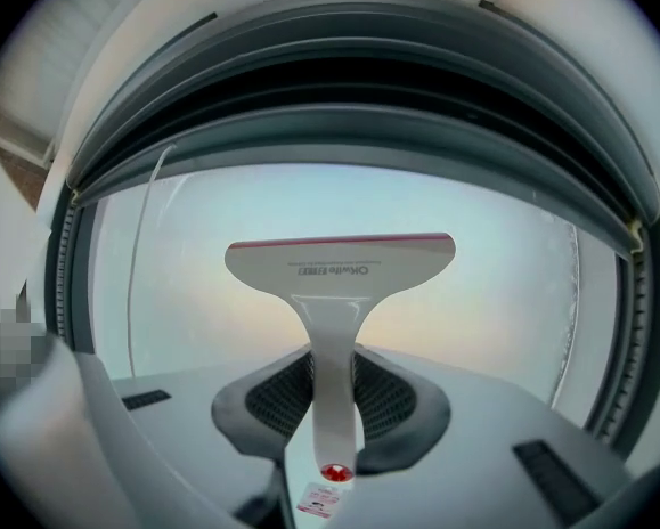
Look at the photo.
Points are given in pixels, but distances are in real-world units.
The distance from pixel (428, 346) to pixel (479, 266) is 0.070 metres.
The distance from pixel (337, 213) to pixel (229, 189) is 0.107 metres.
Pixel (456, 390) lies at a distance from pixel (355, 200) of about 0.180 metres.
